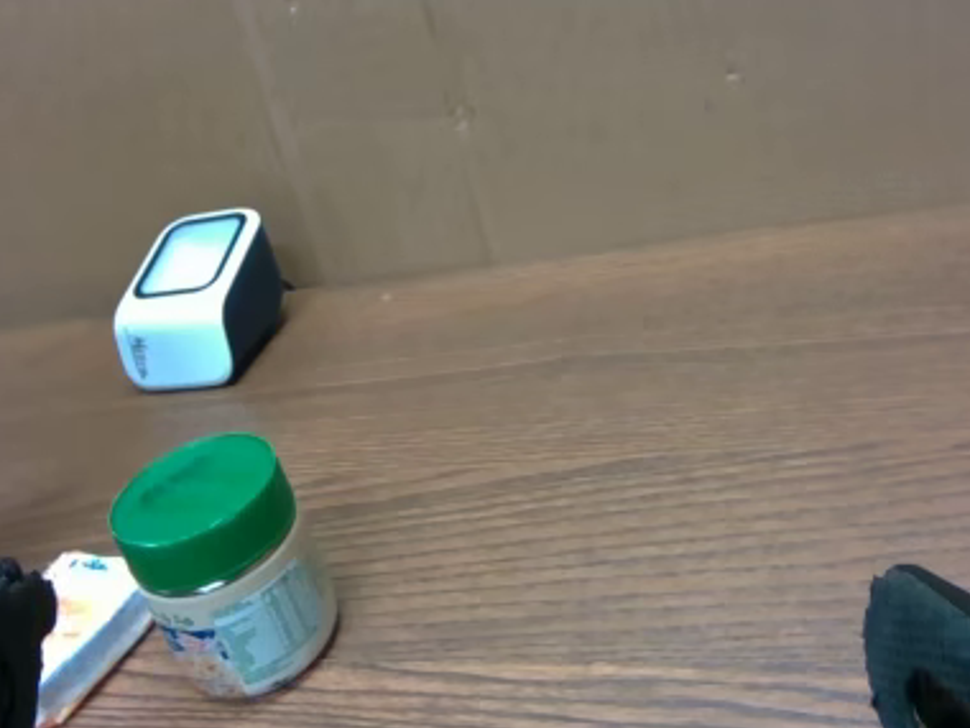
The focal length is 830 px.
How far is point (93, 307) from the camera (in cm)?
77.8
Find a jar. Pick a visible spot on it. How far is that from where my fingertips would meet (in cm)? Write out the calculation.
Where the fingertips would meet: pixel (470, 604), depth ≈ 9.5 cm
Jar: pixel (210, 530), depth ≈ 29.1 cm
Ahead = object depth - fingertip depth = 29.1 - 9.5 = 19.6 cm
Right of the fingertips ≈ -9.2 cm
Down from the fingertips ≈ 4.6 cm
Distance = √(ahead² + right² + down²) = √(19.6² + (-9.2)² + 4.6²) = 22.1 cm
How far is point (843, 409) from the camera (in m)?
0.398
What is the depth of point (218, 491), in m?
0.310
